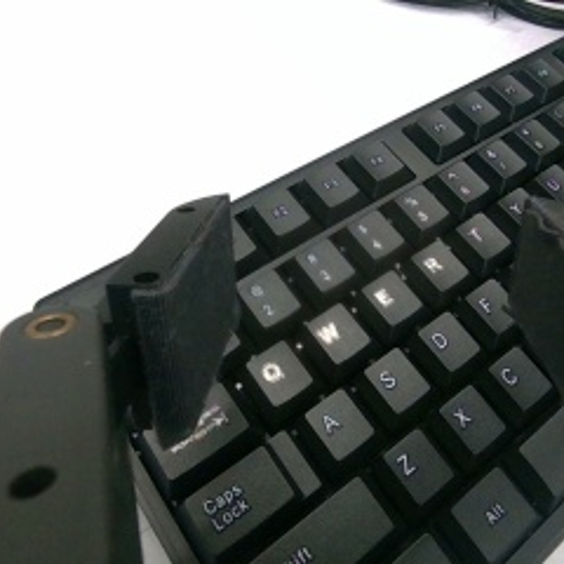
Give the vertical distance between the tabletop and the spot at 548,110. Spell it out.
Two centimetres.
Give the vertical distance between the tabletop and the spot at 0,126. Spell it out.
Zero centimetres.
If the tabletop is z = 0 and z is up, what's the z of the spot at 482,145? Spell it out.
Two centimetres.
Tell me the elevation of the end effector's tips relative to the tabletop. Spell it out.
Five centimetres.
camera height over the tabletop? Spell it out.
Fourteen centimetres.
